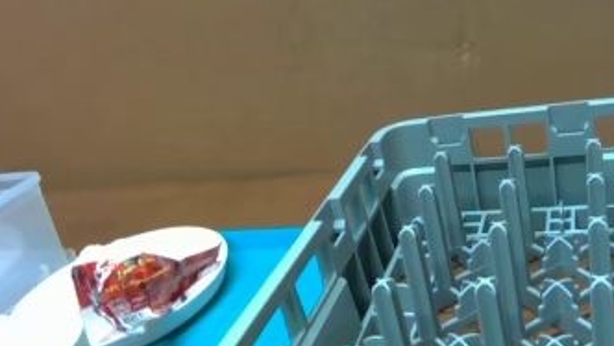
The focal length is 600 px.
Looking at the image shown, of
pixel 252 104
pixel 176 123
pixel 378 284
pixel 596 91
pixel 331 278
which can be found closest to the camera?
pixel 378 284

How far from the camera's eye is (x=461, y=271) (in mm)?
447

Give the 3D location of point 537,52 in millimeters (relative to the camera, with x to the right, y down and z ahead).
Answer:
(219, -114, 549)

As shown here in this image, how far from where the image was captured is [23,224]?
1.961 feet

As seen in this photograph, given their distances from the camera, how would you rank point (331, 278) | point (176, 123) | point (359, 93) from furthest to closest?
point (176, 123) → point (359, 93) → point (331, 278)

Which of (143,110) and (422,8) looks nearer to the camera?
(422,8)

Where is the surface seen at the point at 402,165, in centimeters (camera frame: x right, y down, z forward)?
(7.9, -0.6, 48.8)

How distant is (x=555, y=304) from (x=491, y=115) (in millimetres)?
162

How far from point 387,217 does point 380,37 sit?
22.9 centimetres

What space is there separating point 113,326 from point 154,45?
15.83 inches

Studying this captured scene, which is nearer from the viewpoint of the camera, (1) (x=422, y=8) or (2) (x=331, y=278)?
(2) (x=331, y=278)

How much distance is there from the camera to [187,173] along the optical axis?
821 mm

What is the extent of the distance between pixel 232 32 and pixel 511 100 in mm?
317

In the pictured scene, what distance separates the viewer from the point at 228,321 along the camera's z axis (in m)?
0.47

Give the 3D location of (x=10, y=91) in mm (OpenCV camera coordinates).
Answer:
(-415, -115, 913)

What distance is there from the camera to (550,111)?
43.3 centimetres

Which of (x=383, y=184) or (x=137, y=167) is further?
(x=137, y=167)

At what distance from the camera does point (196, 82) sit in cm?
74.6

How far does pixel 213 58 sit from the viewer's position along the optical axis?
71.8 centimetres

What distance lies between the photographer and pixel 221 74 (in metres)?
0.72

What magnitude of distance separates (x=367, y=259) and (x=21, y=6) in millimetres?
632

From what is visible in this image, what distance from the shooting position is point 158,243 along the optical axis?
59.7cm

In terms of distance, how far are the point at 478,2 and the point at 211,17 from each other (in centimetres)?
30.0
